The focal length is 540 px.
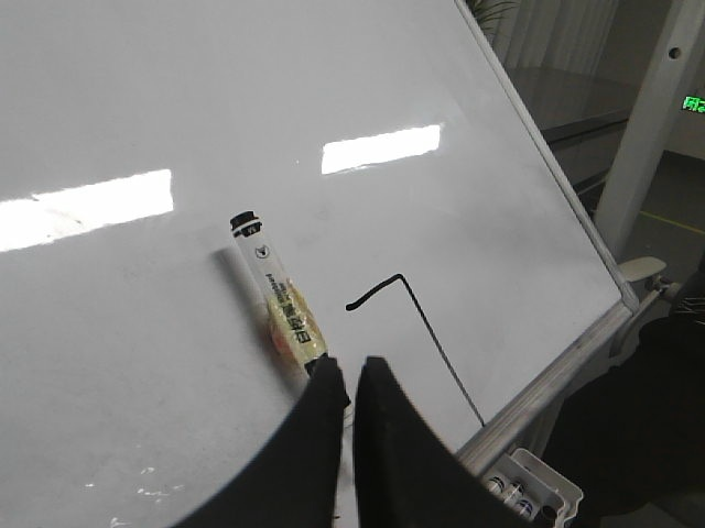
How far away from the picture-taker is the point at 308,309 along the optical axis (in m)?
0.295

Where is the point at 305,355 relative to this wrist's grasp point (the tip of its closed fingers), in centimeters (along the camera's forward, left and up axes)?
(16.2, 2.4, -2.5)

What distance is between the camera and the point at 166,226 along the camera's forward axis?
0.277 metres

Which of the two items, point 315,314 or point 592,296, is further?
point 592,296

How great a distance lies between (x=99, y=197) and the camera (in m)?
0.261

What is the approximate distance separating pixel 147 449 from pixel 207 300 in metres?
0.073

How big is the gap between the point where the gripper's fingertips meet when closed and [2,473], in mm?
165

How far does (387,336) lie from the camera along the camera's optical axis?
339 mm

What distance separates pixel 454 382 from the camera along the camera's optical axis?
0.360 metres

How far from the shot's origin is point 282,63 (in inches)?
14.77

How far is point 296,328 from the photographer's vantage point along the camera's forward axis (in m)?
0.281

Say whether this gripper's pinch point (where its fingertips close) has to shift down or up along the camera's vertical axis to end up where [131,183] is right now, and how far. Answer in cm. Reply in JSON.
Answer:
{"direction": "up", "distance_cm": 6.3}

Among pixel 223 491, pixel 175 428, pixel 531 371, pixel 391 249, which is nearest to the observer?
pixel 223 491

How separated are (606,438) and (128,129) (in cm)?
102.8

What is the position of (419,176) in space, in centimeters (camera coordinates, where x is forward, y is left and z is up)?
(42.3, -5.1, 5.1)

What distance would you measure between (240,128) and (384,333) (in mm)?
154

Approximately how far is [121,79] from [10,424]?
0.176 metres

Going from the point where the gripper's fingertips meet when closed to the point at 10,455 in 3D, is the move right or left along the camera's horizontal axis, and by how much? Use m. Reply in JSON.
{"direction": "left", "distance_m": 0.129}

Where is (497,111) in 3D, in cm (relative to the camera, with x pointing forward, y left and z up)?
(55.5, -14.7, 13.3)

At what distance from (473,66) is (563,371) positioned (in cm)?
31.1

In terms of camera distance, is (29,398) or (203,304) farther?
(203,304)

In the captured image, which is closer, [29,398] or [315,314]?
[29,398]

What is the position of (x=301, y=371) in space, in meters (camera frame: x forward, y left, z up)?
(0.289, 0.028, -0.069)

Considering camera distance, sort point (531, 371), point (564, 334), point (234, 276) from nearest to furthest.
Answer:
point (234, 276)
point (531, 371)
point (564, 334)

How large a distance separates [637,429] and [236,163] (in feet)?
3.271

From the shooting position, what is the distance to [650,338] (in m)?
1.134

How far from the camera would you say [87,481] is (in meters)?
0.219
